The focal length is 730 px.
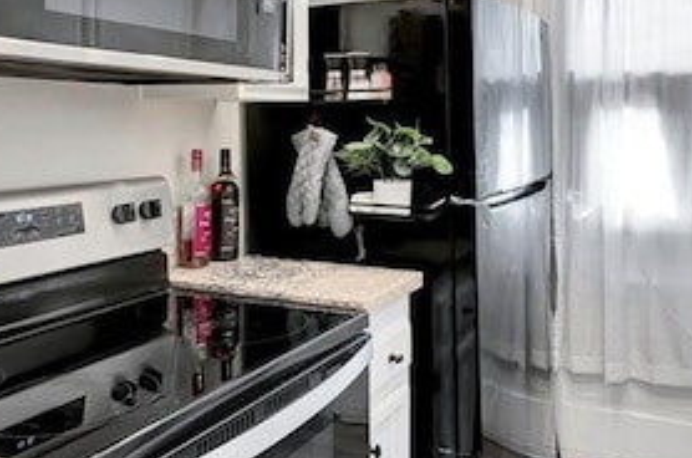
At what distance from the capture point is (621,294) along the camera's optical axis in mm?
2648

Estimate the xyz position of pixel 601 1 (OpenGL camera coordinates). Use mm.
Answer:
(951, 845, -2556)

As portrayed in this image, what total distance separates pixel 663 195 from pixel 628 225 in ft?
0.55

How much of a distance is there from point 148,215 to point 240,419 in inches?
30.8

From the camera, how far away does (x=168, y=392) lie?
4.01 ft

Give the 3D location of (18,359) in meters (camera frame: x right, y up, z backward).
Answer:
(-0.58, -0.23, -1.44)

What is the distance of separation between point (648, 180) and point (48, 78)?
1.96m

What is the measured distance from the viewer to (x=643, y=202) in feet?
8.43

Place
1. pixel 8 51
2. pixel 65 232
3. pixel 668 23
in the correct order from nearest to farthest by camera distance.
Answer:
pixel 8 51
pixel 65 232
pixel 668 23

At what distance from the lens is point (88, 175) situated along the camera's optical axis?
1.81 meters

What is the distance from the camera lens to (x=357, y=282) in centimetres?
183

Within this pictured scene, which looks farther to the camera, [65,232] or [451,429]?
[451,429]

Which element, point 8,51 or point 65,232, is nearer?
point 8,51

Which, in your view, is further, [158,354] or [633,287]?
[633,287]

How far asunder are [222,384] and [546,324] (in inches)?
62.4

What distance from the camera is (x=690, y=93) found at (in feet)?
8.03

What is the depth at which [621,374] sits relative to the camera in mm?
2690

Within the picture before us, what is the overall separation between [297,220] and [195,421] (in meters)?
0.98

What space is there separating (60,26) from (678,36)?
6.84ft

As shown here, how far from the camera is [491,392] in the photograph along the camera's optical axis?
6.89ft

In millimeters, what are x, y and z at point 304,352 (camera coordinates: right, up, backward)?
(-67, -224, -1417)

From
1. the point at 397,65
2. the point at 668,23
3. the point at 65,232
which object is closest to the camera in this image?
the point at 65,232

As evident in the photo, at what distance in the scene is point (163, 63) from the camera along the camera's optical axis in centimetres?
141
